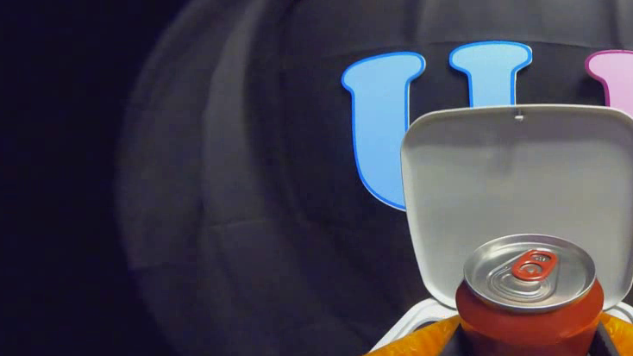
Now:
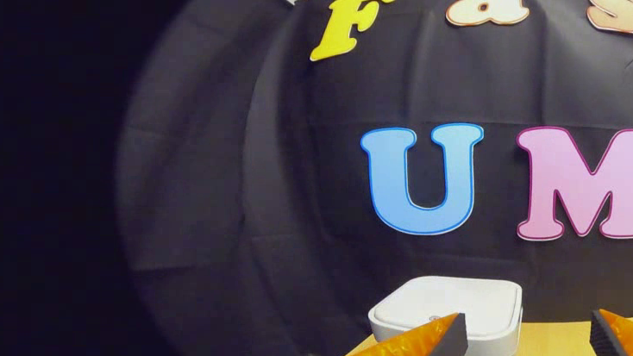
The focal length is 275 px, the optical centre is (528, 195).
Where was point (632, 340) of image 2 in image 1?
on the gripper
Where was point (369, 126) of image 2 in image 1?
[357, 56]
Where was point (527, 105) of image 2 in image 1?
[595, 24]
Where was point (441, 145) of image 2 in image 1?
[465, 72]
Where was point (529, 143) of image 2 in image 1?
[603, 71]
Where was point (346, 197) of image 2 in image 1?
[322, 162]
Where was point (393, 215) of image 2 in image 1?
[383, 183]
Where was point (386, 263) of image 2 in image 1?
[379, 255]
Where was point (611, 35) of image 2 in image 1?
out of view
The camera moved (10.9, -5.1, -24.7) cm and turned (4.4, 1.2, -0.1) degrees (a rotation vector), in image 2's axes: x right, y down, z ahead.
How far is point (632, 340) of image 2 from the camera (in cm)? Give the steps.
In image 1: it moves with the camera, so can't triangulate
Estimated depth ≈ 10.6 cm
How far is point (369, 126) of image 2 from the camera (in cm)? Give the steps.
In image 1: (357, 56)
Lens distortion: too large to triangulate
Estimated depth ≈ 64.3 cm
